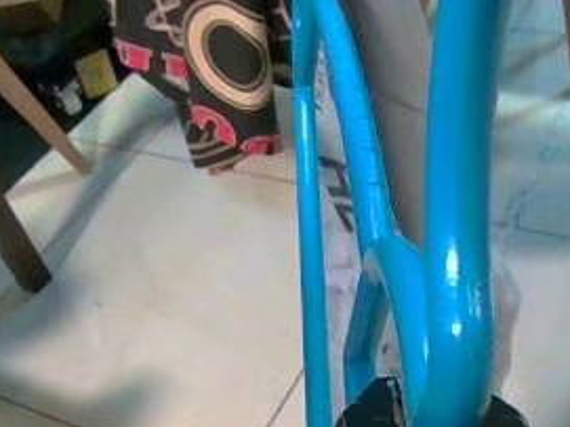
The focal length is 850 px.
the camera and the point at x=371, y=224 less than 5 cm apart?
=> No
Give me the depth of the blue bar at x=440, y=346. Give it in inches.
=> 2.8 in
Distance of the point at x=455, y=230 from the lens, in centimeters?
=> 7.4 cm
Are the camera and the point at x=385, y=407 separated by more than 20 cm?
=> No
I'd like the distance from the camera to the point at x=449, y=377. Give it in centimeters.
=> 7.2 cm
